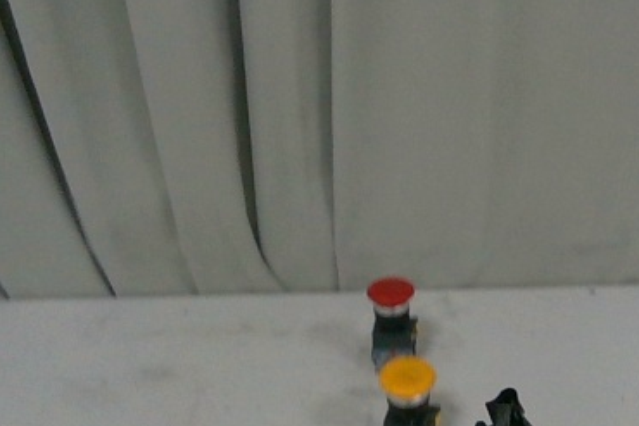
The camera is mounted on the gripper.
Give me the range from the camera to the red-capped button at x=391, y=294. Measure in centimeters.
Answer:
55.2 centimeters
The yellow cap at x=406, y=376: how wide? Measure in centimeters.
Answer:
3.7 centimeters
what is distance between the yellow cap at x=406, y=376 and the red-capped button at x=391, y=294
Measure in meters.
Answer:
0.105 meters
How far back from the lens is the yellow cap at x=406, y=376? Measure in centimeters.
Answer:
46.2 centimeters
